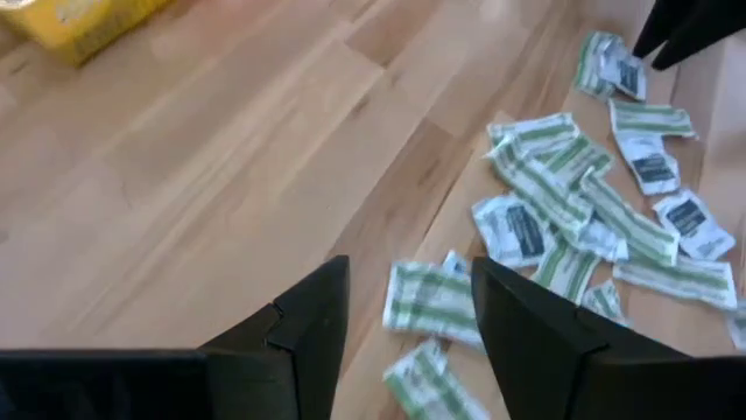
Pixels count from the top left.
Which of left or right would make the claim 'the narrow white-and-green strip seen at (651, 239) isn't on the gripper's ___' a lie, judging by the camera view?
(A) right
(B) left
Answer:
(A) right
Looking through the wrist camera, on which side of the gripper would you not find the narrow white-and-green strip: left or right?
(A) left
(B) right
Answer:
(A) left
